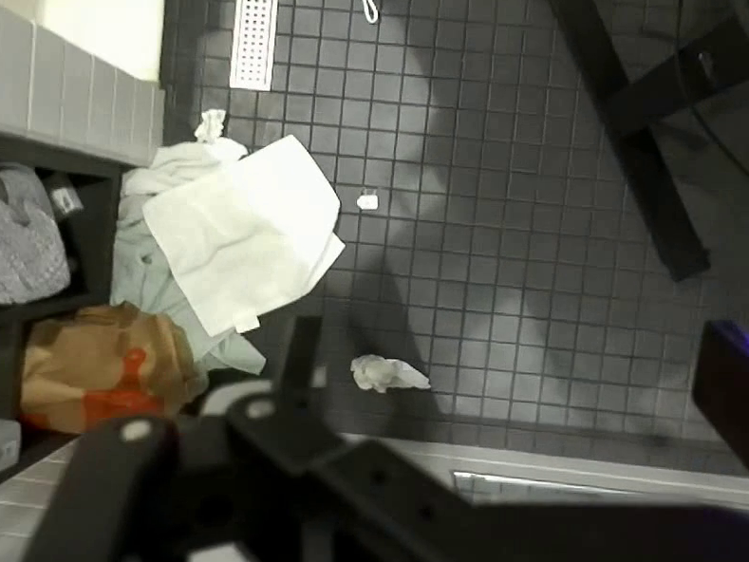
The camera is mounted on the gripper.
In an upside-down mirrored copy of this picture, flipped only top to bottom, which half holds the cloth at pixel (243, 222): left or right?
Left.
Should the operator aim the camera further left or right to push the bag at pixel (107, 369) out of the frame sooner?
Right.
